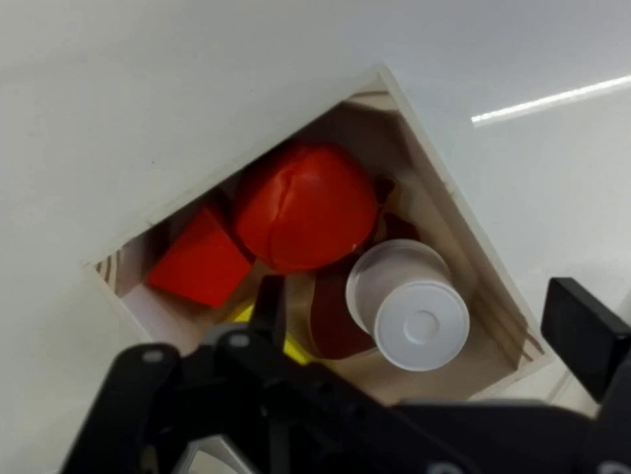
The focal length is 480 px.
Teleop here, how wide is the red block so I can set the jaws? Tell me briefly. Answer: Just about 31 millimeters.
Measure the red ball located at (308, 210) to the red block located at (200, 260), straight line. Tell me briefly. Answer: 48 millimeters
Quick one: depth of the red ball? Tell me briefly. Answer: Approximately 182 millimeters.
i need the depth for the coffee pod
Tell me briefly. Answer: Depth: 182 millimeters.
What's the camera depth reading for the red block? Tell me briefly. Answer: The depth is 192 millimeters.
